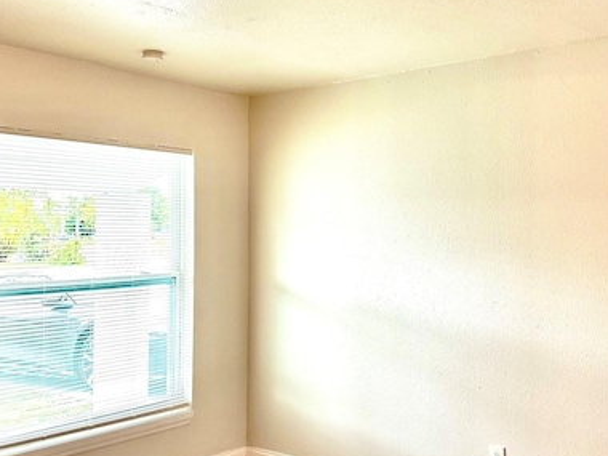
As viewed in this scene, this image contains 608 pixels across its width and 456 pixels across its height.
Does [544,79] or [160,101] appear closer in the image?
[544,79]

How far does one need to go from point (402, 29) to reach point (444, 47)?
0.37m

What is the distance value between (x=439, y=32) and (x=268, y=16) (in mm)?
801

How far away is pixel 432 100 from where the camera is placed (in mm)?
3534

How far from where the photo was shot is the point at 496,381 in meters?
3.28

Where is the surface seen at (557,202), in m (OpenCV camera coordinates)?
(1.23, -0.12, 3.08)

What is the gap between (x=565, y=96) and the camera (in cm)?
305

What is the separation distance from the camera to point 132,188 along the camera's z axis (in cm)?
383

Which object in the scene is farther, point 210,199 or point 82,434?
point 210,199

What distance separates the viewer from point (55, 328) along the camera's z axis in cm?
346

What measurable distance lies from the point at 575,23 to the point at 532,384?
1719 millimetres

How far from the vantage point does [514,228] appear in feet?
10.6

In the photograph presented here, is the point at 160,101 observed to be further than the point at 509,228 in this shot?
Yes

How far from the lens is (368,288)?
3.82 meters

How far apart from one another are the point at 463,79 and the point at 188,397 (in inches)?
98.6

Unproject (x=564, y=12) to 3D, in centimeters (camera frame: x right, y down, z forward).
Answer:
(110, -91, 263)

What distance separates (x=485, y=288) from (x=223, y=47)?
1814 mm

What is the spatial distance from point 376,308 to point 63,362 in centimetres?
171

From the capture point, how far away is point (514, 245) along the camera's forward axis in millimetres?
3224

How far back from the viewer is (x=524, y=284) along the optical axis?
3190mm

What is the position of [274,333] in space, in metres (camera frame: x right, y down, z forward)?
(-0.19, 0.68, 4.28)
